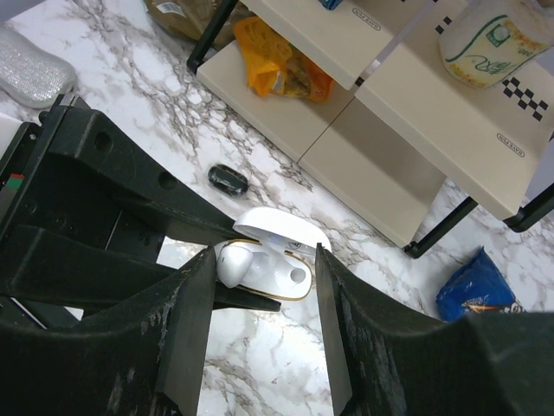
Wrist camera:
Tell which is farther away: the white rounded bud at 232,263 or the surface at 507,256.

the surface at 507,256

The white rounded bud at 232,263 to the white charging case at 277,276, how far, in millimeters?

27 mm

I'm checking: the white charging case at 277,276 further than 90 mm from the camera? (Y/N)

Y

Need to know if the surface at 291,255 is further from the camera than the surface at 195,152. (Y/N)

N

For this image, determine the depth of the surface at 40,23. (Unit: millimeters)

552 mm

how far away is the surface at 253,59 from the camera in this shot
(Unit: millimeters)

541 mm

Any idea how far the surface at 352,230 is from the surface at 507,256, in millimeters?

327 mm

